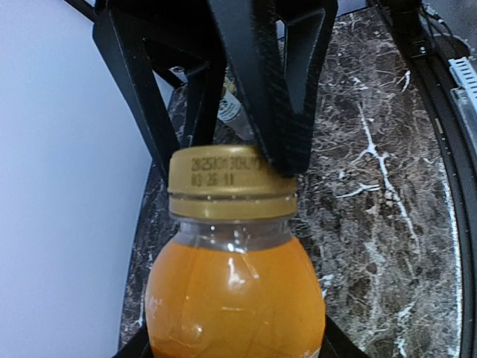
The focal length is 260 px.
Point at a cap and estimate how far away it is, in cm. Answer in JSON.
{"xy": [218, 182], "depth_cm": 6.0}
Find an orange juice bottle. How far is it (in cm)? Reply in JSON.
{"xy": [234, 292], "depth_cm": 5.7}
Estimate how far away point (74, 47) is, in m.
0.596
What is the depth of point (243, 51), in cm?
5.2
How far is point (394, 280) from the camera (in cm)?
27.5
